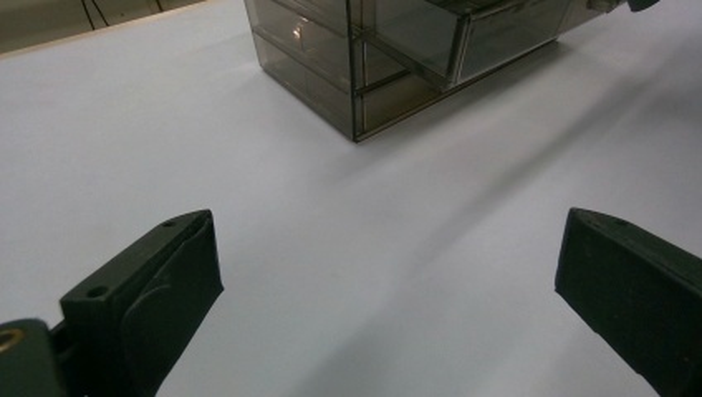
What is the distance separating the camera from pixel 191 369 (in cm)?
14.2

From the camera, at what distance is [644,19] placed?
348 millimetres

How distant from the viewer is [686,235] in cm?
17.8

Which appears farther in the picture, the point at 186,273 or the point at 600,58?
the point at 600,58

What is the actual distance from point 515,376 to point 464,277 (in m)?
0.045

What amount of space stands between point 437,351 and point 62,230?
201mm

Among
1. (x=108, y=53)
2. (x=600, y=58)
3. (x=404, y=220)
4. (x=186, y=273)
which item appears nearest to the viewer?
(x=186, y=273)

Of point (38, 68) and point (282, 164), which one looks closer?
point (282, 164)

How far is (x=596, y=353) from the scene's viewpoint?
0.466ft

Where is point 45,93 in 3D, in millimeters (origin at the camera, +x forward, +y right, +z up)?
(285, -243, 84)

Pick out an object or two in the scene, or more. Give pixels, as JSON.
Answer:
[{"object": "box", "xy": [389, 57]}]

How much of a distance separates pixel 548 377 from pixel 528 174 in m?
0.115

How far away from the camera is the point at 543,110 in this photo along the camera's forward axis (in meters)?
0.252

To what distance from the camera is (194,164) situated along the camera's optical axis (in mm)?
223

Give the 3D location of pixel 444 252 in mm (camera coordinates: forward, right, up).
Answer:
(176, 47, -27)

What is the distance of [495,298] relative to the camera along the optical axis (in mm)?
159

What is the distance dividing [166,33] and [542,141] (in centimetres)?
35.3

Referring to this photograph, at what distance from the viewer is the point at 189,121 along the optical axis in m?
0.254
